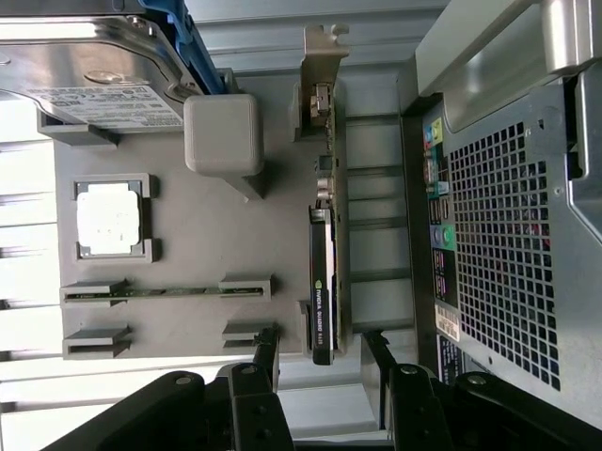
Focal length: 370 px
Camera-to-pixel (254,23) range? 28.2 centimetres
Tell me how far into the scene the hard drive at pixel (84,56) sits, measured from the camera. 14.6 centimetres
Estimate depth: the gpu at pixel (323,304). 20.5 centimetres
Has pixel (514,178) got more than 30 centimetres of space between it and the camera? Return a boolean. false
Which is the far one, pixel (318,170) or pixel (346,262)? pixel (346,262)
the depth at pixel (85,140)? 25.7 centimetres
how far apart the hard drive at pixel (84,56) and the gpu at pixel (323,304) 16.0 centimetres
